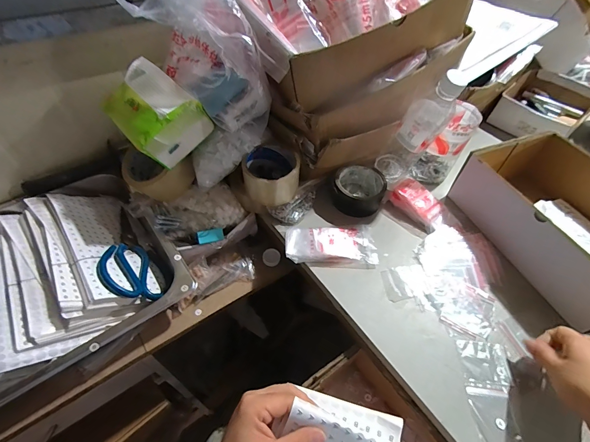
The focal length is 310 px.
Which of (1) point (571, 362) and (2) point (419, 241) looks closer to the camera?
(1) point (571, 362)

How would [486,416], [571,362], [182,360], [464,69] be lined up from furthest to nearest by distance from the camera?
1. [182,360]
2. [464,69]
3. [486,416]
4. [571,362]

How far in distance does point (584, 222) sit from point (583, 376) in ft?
1.125

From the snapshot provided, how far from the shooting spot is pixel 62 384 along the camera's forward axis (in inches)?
16.36

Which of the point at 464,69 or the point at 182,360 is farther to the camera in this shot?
the point at 182,360

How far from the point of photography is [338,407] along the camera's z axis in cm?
32.2

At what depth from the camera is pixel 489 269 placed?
19.04 inches

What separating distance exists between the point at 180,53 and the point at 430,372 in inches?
23.30

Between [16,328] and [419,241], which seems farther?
[419,241]

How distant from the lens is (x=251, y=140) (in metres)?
0.481

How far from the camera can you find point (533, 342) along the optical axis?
1.244 feet

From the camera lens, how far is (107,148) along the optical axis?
575 millimetres

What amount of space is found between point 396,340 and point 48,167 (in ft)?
2.054

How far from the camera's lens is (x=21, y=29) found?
0.417 meters

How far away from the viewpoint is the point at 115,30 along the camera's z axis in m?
0.464

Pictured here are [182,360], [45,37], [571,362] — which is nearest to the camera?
[571,362]

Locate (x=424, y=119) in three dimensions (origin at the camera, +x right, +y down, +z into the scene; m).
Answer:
(0.225, -0.176, 0.530)

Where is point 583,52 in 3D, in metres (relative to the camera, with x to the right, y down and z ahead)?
(0.778, -0.455, 0.829)

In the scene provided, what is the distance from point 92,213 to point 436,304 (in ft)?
1.927

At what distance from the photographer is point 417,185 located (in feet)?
1.855

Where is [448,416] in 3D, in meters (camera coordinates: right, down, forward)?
(0.178, 0.228, 0.357)

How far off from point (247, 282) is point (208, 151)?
0.230 metres

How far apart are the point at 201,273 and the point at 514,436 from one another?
1.505ft
